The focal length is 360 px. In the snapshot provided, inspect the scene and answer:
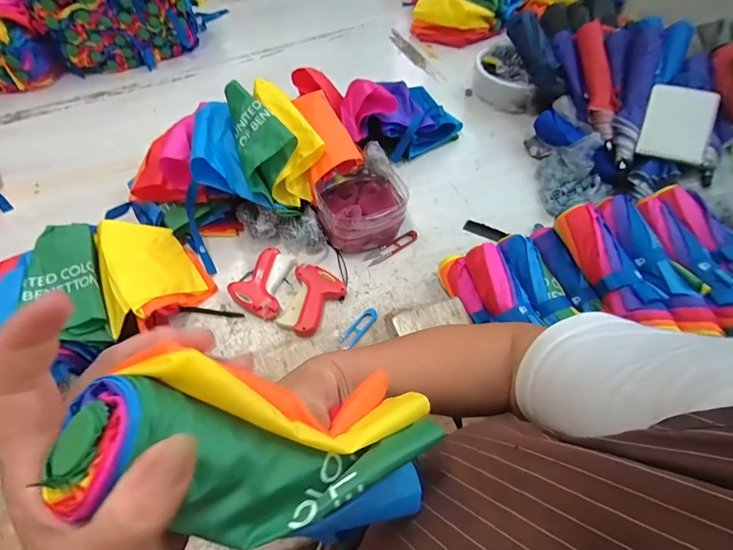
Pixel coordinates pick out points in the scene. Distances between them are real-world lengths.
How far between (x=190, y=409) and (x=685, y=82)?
1040 mm

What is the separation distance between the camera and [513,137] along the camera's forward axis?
34.53 inches

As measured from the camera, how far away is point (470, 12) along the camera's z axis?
1135 mm

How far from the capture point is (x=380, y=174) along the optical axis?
71.6 centimetres

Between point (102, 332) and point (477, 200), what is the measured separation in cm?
71.3

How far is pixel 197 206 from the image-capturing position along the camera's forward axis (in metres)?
0.661

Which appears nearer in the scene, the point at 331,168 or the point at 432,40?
the point at 331,168

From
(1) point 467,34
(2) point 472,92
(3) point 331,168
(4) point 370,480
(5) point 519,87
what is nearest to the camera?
(4) point 370,480

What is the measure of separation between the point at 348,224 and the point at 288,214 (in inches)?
4.89

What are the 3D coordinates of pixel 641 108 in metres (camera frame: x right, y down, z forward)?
(0.552, -0.334, 0.718)

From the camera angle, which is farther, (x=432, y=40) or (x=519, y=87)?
(x=432, y=40)

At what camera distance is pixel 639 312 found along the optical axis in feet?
1.504

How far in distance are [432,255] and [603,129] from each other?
46.2 cm

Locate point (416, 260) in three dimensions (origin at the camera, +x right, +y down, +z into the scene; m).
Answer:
(0.094, -0.026, 0.674)

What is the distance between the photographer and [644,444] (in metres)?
0.178

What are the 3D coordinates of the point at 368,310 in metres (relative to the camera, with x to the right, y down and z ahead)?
(0.004, 0.060, 0.611)

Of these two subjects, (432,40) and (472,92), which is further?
(432,40)

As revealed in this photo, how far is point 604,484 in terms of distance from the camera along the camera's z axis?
6.82 inches

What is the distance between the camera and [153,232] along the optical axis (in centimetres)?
62.6

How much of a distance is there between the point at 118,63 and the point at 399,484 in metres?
1.349

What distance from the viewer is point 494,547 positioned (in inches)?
7.20

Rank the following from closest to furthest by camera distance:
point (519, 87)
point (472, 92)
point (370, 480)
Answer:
point (370, 480) → point (519, 87) → point (472, 92)

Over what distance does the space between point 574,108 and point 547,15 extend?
0.397 meters
